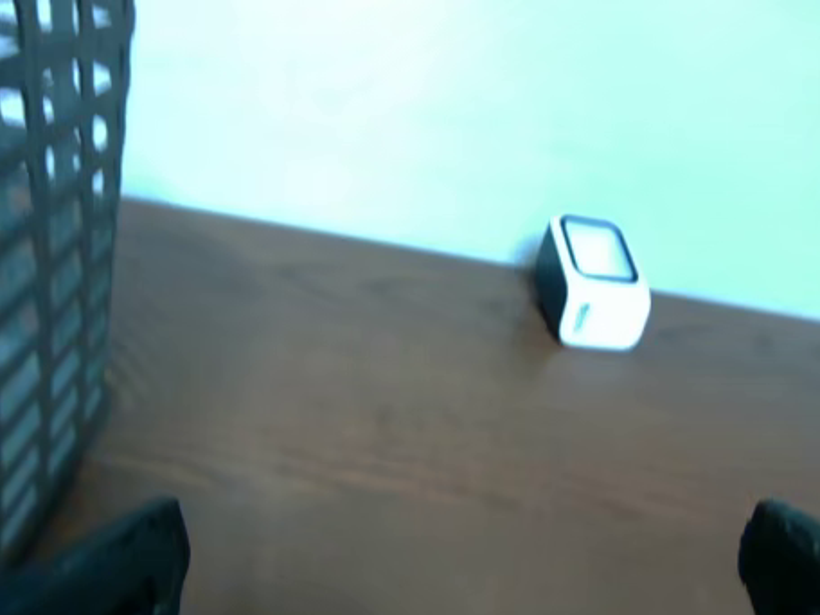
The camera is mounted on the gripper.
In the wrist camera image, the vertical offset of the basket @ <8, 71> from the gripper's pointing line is 2.6 inches up.
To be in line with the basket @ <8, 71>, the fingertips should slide 4.7 inches to the left.
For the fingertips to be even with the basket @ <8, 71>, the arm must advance 3.8 inches.
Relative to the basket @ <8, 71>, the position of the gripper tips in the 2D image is lower.
